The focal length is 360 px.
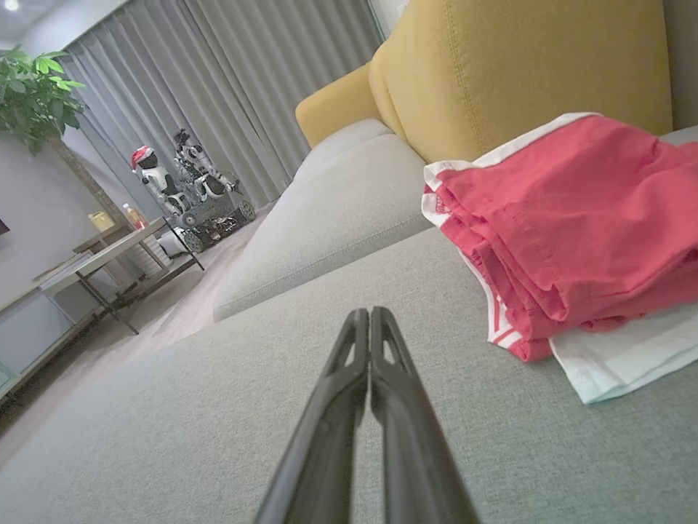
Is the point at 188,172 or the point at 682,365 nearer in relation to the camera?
the point at 682,365

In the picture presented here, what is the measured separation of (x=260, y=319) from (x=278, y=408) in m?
0.187

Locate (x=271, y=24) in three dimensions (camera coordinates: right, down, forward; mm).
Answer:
(-683, -2102, 3353)

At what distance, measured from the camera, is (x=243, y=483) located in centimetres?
23.2

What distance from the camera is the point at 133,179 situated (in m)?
3.885

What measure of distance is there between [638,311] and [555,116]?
0.429 m

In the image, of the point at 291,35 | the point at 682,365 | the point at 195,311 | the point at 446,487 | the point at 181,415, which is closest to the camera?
the point at 446,487

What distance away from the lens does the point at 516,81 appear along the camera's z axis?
49.5cm

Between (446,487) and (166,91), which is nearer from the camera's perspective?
(446,487)

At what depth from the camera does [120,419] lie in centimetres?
39.6

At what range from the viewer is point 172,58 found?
3.465 meters

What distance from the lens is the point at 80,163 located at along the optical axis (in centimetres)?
326.8

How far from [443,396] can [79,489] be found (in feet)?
1.152

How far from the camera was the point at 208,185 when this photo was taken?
346.4cm

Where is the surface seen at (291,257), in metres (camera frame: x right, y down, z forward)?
(-0.114, -0.008, 0.720)

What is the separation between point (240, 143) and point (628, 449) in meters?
4.021

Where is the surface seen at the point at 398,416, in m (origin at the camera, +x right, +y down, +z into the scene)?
(0.010, 0.030, 0.067)

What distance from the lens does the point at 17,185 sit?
9.158 ft

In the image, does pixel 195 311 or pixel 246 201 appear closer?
pixel 195 311

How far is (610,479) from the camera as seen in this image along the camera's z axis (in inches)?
5.53

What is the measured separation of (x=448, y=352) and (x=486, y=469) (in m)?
0.083

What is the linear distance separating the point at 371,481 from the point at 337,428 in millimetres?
151

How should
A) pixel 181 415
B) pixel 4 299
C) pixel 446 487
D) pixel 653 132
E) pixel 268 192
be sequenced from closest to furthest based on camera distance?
1. pixel 446 487
2. pixel 181 415
3. pixel 653 132
4. pixel 4 299
5. pixel 268 192
